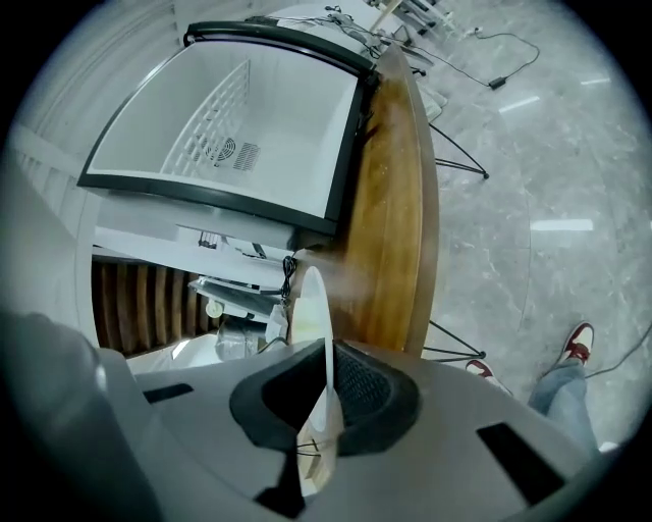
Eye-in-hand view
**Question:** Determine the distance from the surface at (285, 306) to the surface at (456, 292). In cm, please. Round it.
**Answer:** 113 cm

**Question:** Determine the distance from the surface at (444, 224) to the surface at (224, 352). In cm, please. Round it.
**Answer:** 332 cm

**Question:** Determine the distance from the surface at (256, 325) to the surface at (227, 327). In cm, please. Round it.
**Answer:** 49 cm

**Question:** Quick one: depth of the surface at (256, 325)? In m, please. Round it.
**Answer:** 2.32 m

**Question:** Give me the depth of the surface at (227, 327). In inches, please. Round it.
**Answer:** 86 in

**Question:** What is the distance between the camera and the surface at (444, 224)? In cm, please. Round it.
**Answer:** 104 cm

